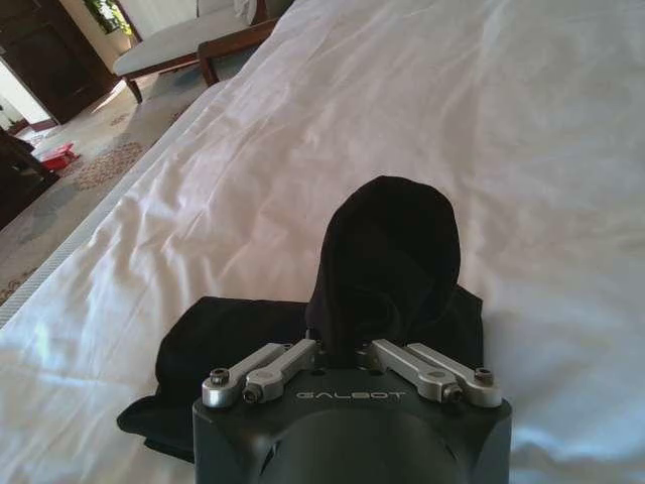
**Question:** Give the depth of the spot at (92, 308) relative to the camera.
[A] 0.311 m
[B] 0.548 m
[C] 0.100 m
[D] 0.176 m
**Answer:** B

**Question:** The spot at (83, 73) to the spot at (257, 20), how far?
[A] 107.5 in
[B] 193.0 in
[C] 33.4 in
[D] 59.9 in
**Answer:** A

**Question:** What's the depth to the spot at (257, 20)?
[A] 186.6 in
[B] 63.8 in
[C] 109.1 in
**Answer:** C

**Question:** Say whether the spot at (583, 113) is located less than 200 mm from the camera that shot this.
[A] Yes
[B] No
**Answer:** B

